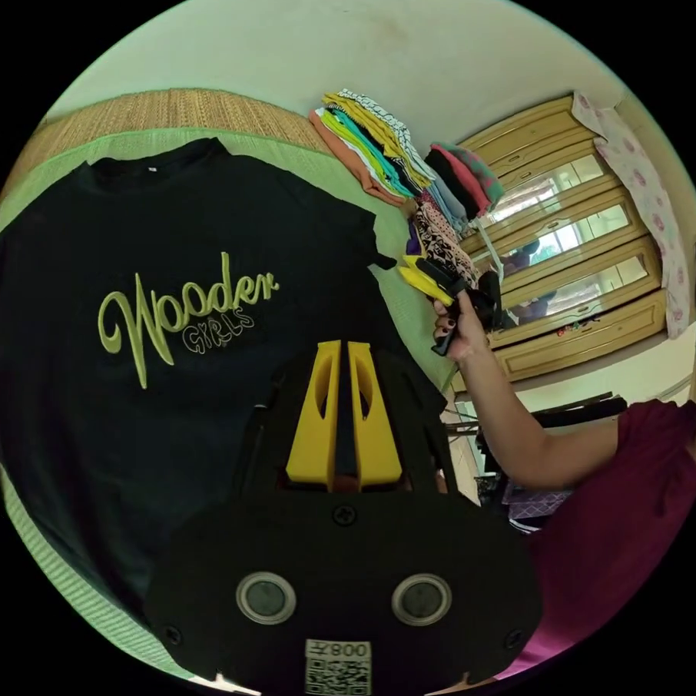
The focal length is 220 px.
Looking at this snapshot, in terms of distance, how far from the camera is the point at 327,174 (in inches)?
21.67

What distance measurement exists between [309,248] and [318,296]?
0.104m

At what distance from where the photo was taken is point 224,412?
0.661 ft

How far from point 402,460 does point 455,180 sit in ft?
5.317

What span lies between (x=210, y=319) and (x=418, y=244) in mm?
794

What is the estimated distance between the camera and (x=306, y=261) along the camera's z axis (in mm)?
359

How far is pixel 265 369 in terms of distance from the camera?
252 millimetres

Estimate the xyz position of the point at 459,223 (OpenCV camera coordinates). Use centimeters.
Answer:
(77.0, -86.0, 122.9)

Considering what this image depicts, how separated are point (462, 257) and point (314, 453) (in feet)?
3.219

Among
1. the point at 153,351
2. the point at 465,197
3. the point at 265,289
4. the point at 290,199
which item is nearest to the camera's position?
the point at 153,351

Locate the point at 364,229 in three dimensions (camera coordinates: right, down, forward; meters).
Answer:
(0.046, -0.321, 0.535)

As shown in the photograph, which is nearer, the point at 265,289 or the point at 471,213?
the point at 265,289

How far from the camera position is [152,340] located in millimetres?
167

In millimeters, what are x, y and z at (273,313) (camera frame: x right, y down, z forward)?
(-102, -49, 286)

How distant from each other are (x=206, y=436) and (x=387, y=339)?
35.9 centimetres

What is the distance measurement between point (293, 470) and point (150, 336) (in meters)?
0.220

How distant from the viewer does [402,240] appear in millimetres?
772

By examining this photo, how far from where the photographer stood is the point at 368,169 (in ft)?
2.022

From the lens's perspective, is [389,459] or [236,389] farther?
[236,389]

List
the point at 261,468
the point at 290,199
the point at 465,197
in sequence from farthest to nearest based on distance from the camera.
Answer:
the point at 465,197
the point at 290,199
the point at 261,468

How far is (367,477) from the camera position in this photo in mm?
60

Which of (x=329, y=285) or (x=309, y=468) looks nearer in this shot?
(x=309, y=468)

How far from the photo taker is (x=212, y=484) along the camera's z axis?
0.163 metres
